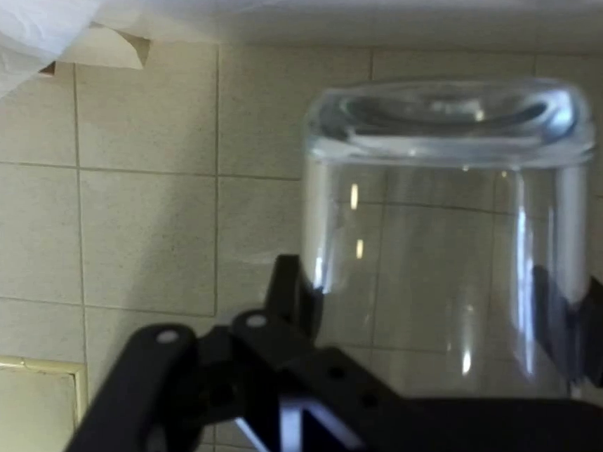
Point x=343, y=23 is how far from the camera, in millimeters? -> ~271 mm
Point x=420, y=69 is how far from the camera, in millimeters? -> ~347 mm
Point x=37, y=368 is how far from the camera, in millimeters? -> ~437 mm
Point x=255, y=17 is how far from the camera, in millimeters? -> ~267 mm
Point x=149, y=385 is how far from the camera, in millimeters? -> ~97 mm
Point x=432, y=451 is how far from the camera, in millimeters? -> ~72 mm
